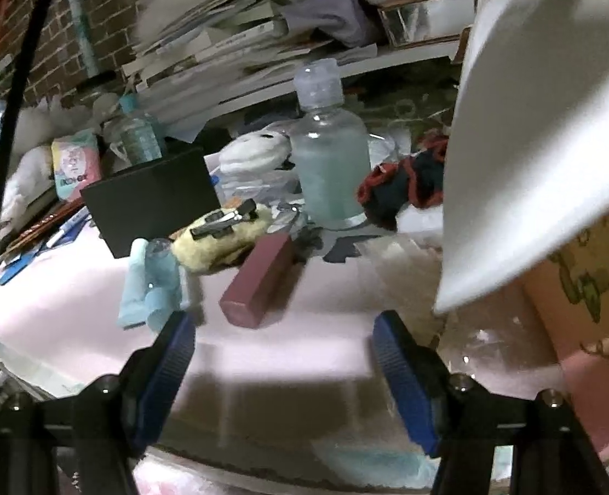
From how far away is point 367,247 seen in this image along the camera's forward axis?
0.564ft

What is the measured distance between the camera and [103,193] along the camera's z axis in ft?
0.70

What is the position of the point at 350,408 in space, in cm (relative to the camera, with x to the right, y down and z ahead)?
(1.9, 6.4, 12.2)

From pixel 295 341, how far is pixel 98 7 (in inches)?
36.57

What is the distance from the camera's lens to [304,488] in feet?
0.33

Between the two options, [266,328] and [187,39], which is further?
[187,39]

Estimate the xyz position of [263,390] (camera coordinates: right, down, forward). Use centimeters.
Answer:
(-1.7, 6.2, 13.6)

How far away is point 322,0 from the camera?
0.32 metres

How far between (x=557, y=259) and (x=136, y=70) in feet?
1.83

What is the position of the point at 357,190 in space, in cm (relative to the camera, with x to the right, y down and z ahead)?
(3.1, -3.3, 19.0)

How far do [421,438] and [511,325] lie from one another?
0.09 m

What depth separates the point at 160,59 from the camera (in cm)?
39.3

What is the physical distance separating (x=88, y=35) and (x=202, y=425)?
87.4 cm

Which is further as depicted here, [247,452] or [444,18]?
[444,18]

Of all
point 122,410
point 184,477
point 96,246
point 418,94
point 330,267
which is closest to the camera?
point 122,410

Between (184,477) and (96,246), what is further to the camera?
(96,246)

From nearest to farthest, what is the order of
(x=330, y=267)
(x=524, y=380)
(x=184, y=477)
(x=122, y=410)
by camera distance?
(x=122, y=410) < (x=524, y=380) < (x=330, y=267) < (x=184, y=477)

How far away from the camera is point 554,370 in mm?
104

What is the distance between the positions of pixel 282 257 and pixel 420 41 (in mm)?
261

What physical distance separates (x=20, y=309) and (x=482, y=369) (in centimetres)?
33.6

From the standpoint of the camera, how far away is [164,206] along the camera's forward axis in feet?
0.75

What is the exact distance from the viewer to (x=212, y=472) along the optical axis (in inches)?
4.37

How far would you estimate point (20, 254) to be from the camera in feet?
0.94
